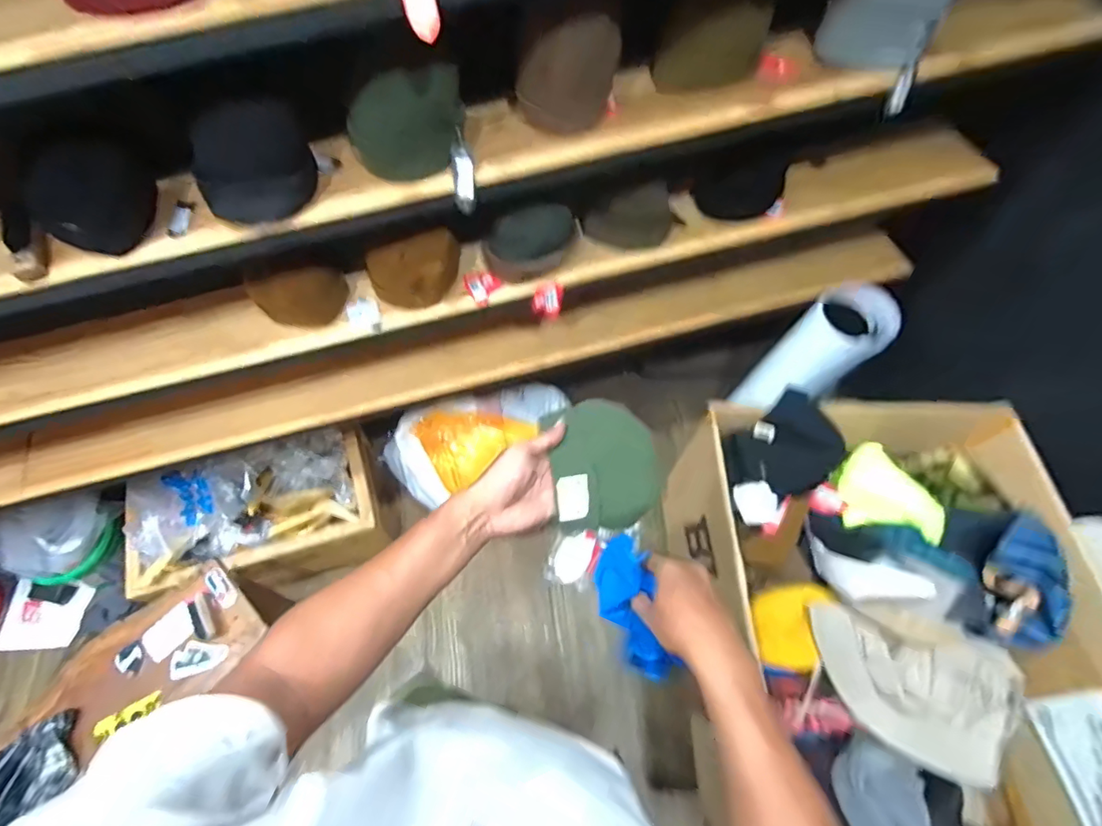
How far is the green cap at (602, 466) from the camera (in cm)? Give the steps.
Edge pixels: (598, 398), (598, 531)
True span ~ 14.1 cm
Span in the image = 531 - 398 = 133 px
Focal length ~ 520 px
Depth = focal length * true span / span in the image = 520 * 14.1 / 133 = 55.1 cm
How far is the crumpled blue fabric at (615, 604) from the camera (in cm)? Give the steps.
Edge pixels: (612, 537), (656, 682)
True span ~ 16.4 cm
Span in the image = sqrt((656 - 612)**2 + (682 - 537)**2) = 152 px
Depth = focal length * true span / span in the image = 520 * 16.4 / 152 = 56.1 cm
